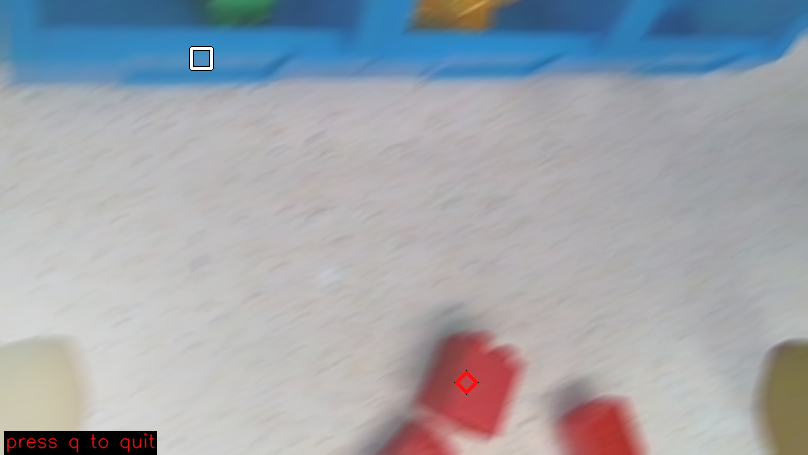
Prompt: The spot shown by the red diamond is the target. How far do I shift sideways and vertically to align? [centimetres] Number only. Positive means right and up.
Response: [+2.3, -18.6]

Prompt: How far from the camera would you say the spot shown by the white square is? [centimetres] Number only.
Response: 29.1

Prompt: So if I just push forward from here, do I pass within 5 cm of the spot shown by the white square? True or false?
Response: false

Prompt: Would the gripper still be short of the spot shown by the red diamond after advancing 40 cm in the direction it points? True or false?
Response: false

